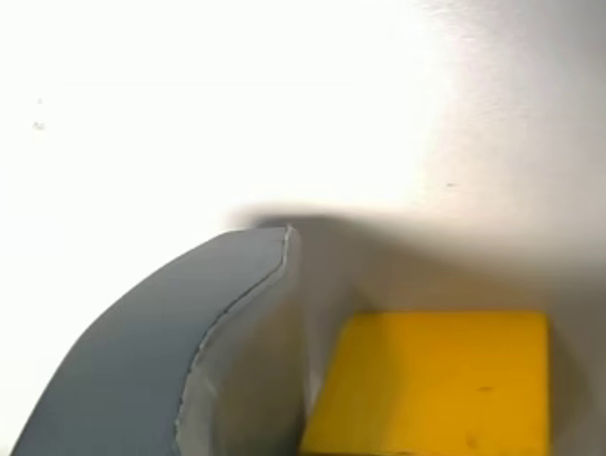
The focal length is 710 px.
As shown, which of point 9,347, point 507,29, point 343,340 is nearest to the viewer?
point 507,29

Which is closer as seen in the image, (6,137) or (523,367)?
(523,367)

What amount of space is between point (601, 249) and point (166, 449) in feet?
0.290

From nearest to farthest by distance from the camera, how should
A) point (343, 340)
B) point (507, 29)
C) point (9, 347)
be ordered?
point (507, 29)
point (343, 340)
point (9, 347)

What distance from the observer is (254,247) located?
113mm

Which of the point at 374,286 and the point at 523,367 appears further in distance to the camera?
the point at 374,286

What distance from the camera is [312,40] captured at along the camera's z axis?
4.85 inches

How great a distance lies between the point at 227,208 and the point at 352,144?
3.0cm

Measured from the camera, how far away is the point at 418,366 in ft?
0.422

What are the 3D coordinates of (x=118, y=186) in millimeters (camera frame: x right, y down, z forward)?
(-38, -8, 148)

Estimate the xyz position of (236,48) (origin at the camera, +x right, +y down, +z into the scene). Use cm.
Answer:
(-1.2, -3.1, 12.7)

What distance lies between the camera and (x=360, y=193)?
135 mm

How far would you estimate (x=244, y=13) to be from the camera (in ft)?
0.407

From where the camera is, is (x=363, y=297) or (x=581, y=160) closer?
(x=581, y=160)

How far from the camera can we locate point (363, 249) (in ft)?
0.460

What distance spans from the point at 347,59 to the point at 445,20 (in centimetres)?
1.7

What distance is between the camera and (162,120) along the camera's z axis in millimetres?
138

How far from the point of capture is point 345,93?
0.413 feet

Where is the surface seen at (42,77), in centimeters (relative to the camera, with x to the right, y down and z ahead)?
(-5.1, -2.9, 14.0)

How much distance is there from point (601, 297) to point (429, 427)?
0.144 feet

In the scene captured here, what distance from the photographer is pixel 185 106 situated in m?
0.135

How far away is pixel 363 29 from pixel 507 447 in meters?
0.071

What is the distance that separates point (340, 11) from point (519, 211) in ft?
0.153
